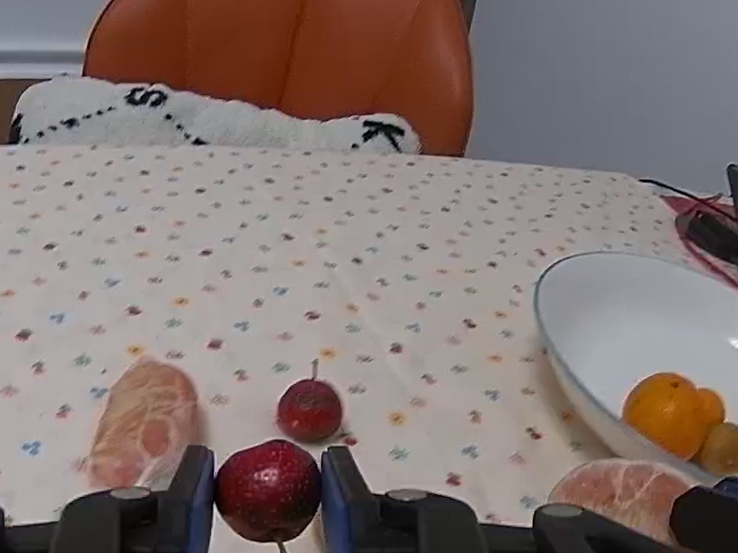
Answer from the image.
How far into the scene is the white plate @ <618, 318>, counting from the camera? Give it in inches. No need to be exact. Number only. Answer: 15
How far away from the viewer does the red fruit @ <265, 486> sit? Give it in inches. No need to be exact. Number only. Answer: 6
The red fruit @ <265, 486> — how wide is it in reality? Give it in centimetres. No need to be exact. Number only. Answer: 2
